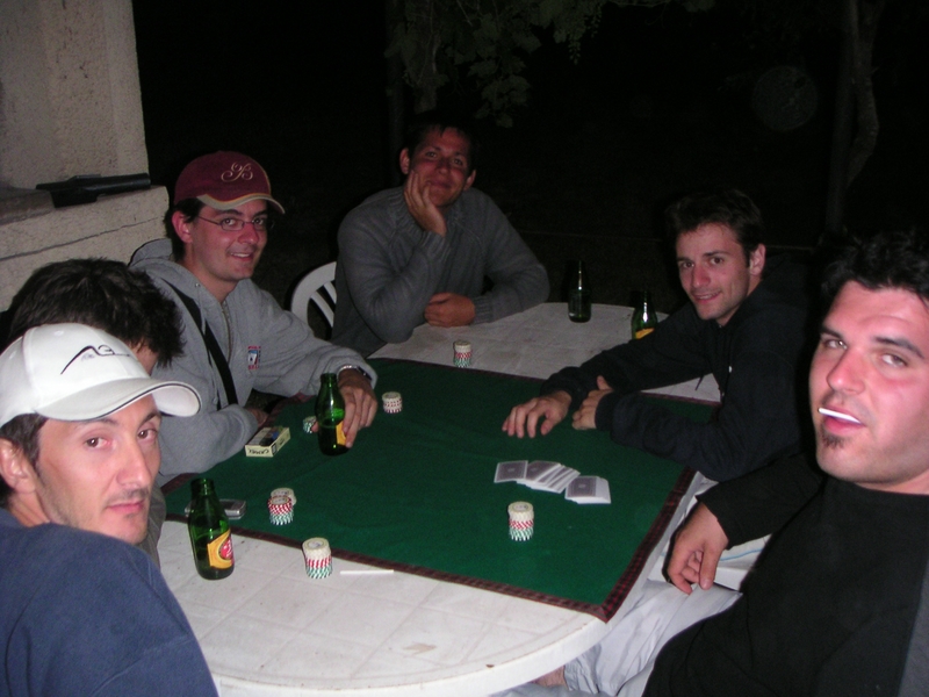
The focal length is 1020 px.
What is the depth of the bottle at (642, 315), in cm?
244.6
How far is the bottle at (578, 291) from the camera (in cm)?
271.0
